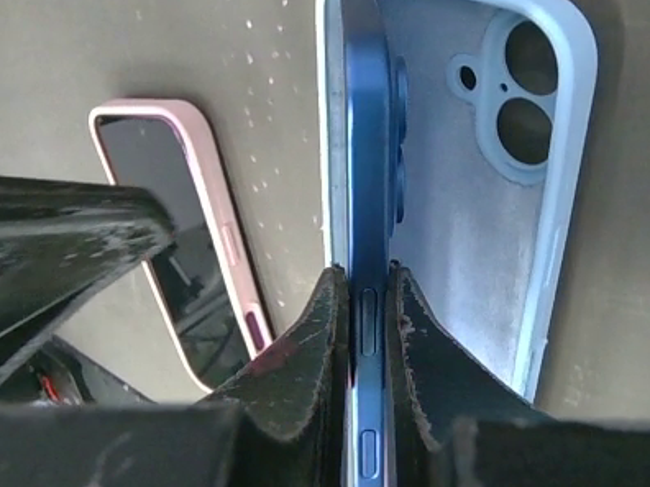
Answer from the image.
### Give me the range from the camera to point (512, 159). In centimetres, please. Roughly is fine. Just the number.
15

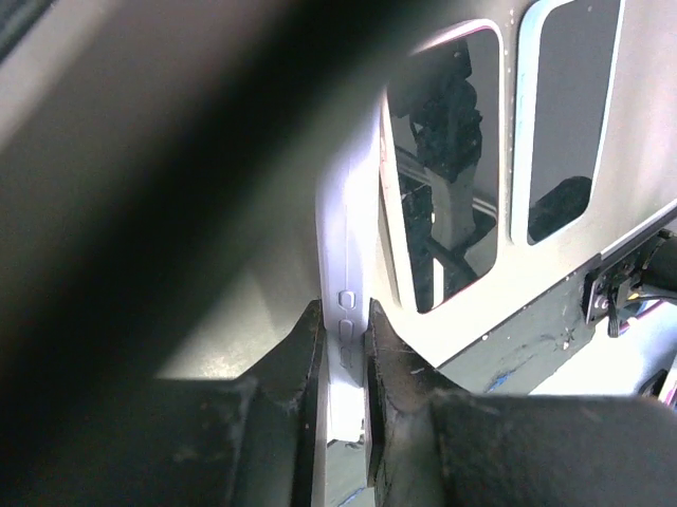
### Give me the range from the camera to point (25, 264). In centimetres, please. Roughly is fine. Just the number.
14

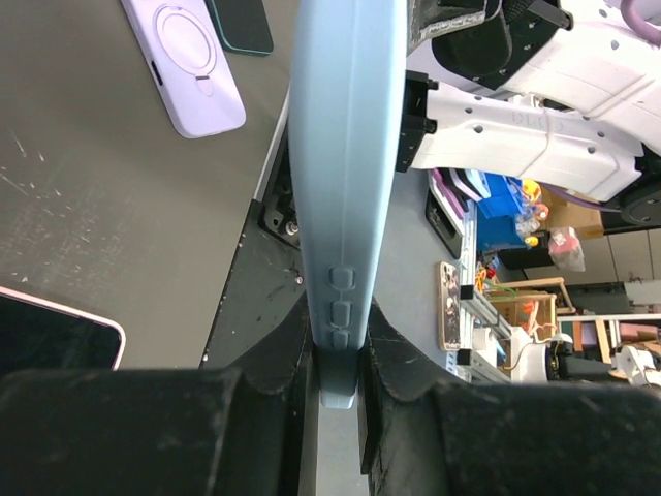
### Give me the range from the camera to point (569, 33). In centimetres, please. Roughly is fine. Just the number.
25

